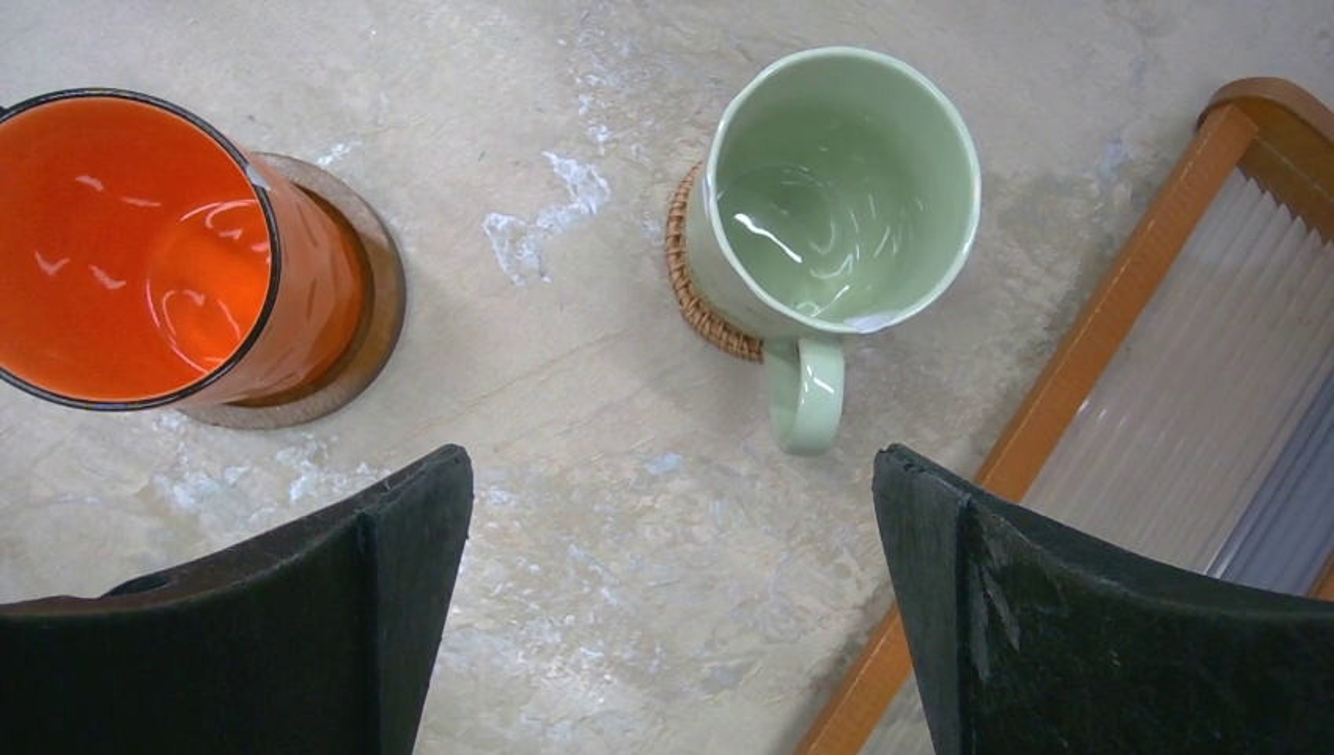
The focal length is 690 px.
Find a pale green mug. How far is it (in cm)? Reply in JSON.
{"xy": [836, 195], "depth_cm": 28.6}
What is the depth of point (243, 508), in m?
0.275
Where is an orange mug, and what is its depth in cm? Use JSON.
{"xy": [183, 287], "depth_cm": 25.8}
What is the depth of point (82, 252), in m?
0.215
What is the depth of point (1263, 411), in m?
0.331
